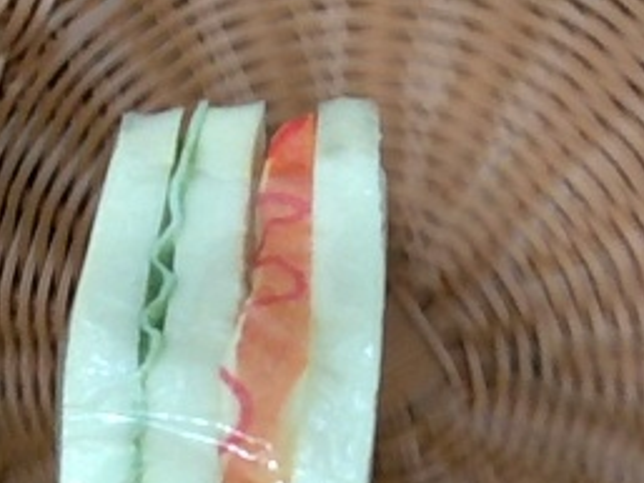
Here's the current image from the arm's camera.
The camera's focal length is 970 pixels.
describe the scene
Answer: A sandwich-like item with three pale slices sits on brown woven wickerwork, seen from close up. There's a thin wavy green layer between the left two slices and an orange-red filling with pinkish squiggles between the right two. Shiny streaks near the bottom suggest a clear wrapper.
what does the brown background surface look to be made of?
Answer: It looks like woven wicker or rattan.
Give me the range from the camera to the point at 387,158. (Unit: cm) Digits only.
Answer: 23.3
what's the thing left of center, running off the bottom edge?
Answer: a layered sandwich, possibly a toy
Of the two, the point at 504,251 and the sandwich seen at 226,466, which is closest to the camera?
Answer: sandwich seen at 226,466
